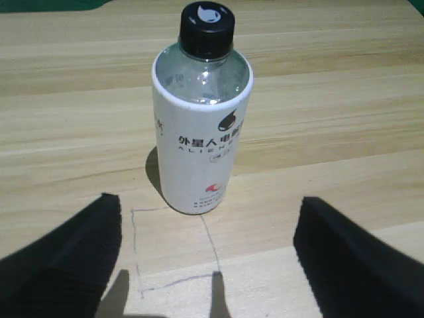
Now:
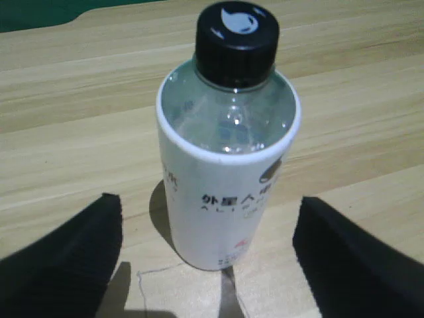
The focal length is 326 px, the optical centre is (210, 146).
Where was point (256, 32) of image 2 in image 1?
[218, 22]
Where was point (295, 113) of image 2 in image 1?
[248, 82]
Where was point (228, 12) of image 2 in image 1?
[203, 8]
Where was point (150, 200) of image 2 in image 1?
[146, 158]
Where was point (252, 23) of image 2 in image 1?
[216, 16]
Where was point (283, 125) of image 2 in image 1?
[237, 89]
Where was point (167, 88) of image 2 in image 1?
[161, 58]
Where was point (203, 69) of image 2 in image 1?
[184, 45]
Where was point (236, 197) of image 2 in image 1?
[202, 140]
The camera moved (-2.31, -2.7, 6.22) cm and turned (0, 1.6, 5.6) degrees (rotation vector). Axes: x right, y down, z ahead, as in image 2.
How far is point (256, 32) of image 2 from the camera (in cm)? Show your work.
Match in image 1: (218, 22)
Lens distortion: small
Corrected for the turn = (218, 22) rotated by (0, -1.6, -5.6) degrees = (197, 22)
Shift in x = 197 - 256 = -59 px
Pixels from centre = 197 - 210 = -13 px
Depth = (focal length * move right - pixels from centre * move ahead) / shift = (326 * (-2.31) - (-13) * 6.22) / (-59) = (-753.06 - (-80.86)) / (-59) = -672.2 / (-59) = 11.4 cm
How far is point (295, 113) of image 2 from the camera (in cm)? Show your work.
Match in image 1: (248, 82)
Lens distortion: small
Corrected for the turn = (248, 82) rotated by (0, -1.6, -5.6) degrees = (232, 79)
Shift in x = 232 - 295 = -63 px
Pixels from centre = 232 - 210 = 22 px
Depth = (focal length * move right - pixels from centre * move ahead) / shift = (326 * (-2.31) - 22 * 6.22) / (-63) = (-753.06 - 136.84) / (-63) = -889.9 / (-63) = 14.1 cm
